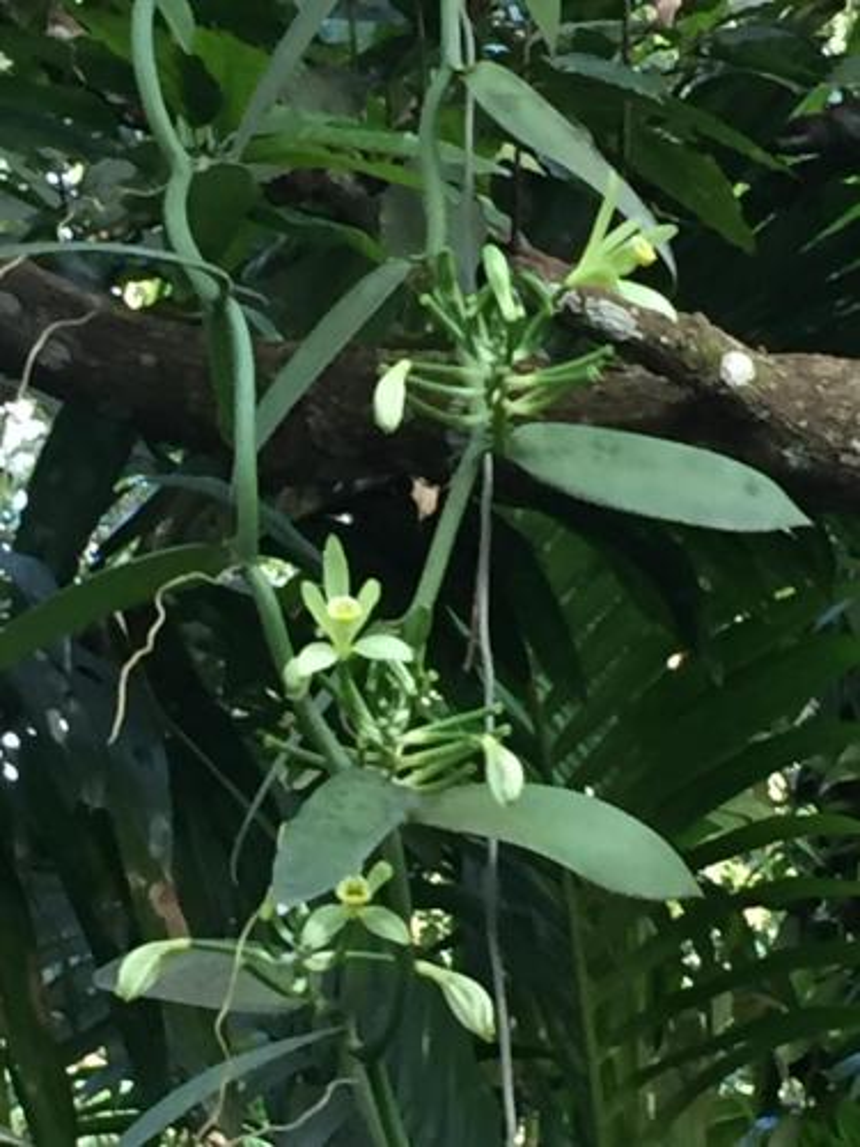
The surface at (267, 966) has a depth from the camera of 1344 millimeters.
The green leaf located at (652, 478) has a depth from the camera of 1386 millimeters.
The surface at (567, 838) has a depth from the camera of 1274 millimeters.
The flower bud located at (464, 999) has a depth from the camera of 1290 millimeters.
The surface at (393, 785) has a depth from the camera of 1300 millimeters.
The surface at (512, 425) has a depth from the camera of 1423 millimeters.
